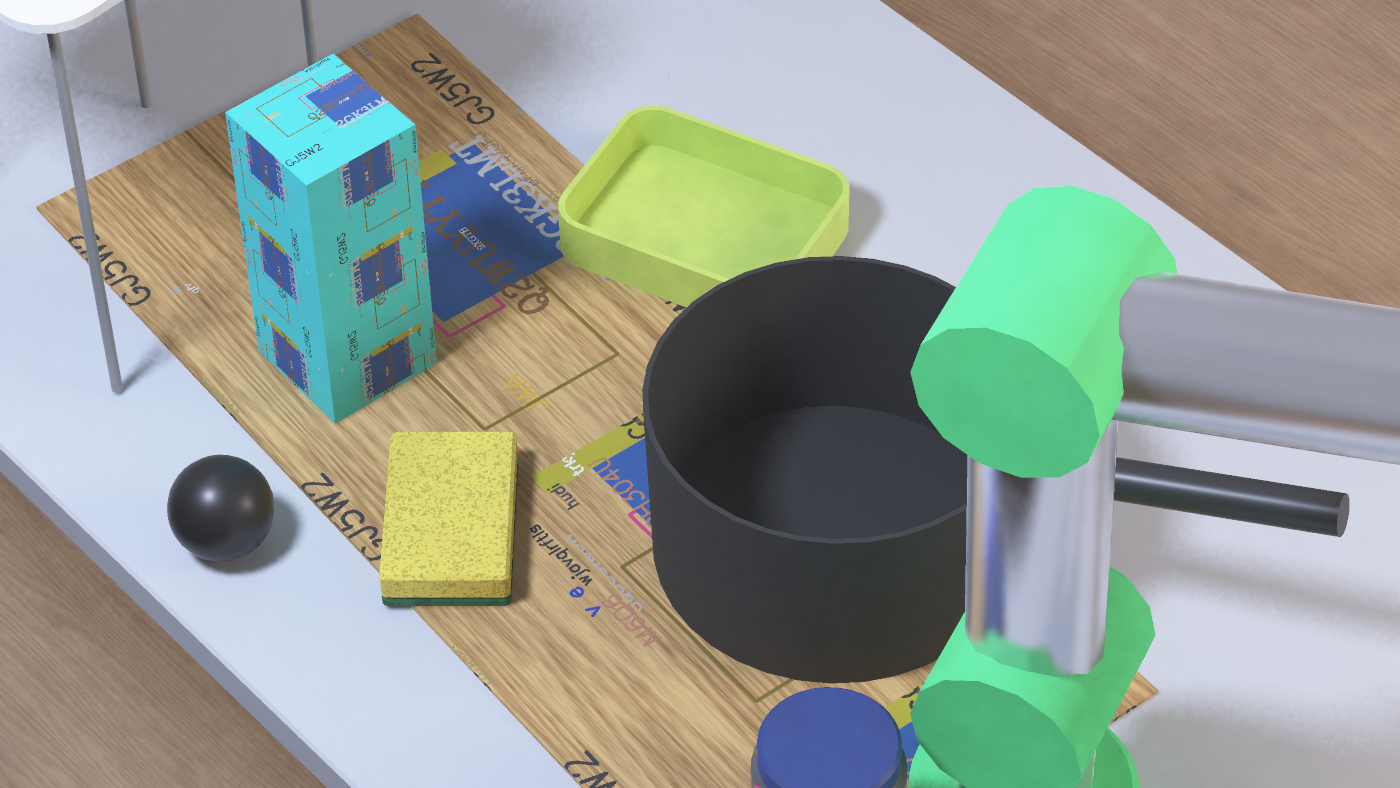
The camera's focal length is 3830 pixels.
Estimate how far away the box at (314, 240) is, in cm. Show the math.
Real span ≈ 10.1 cm
Edges: (245, 250), (423, 226)
Span in pixels = √((423 − 245)² + (250 − 226)²) = 180 px
Distance from the camera = focal length × real span ÷ span in pixels = 3830 × 10.1 ÷ 180 = 214.9 cm
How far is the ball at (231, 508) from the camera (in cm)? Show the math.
Real span ≈ 5.6 cm
Edges: (167, 508), (274, 508)
Span in pixels = 274 − 167 = 107 px
Distance from the camera = focal length × real span ÷ span in pixels = 3830 × 5.6 ÷ 107 = 200.4 cm
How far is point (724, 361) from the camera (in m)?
2.055
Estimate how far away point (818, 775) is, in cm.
178.8
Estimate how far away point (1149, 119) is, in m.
3.184
